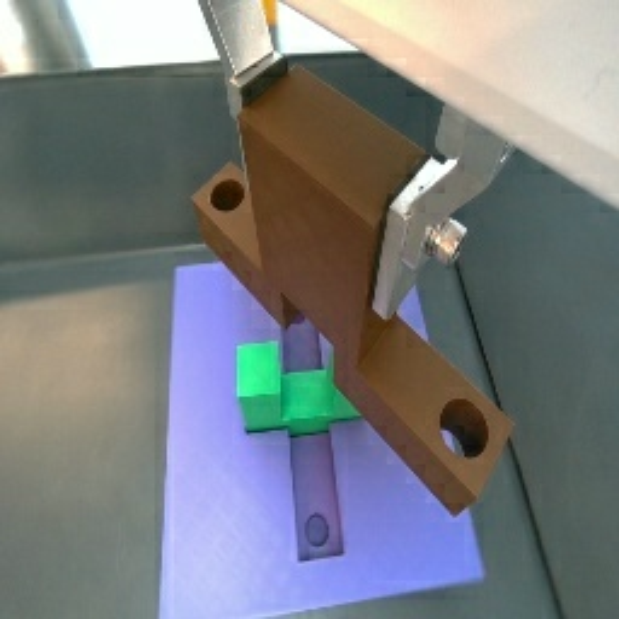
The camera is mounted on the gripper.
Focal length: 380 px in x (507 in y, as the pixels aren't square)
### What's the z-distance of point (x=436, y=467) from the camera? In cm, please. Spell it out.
Sixteen centimetres.

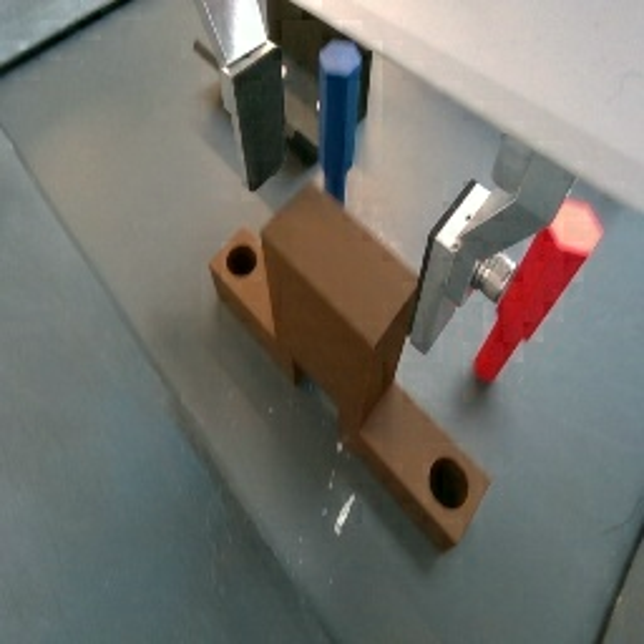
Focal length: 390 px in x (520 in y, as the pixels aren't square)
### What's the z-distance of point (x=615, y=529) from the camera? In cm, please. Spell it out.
Twenty-one centimetres.

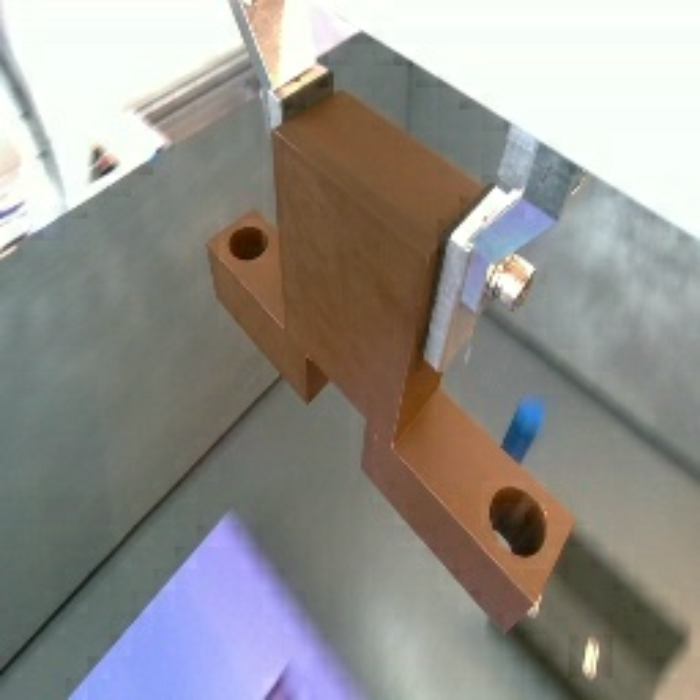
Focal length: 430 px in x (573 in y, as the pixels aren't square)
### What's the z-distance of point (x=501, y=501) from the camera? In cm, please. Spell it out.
Seventeen centimetres.

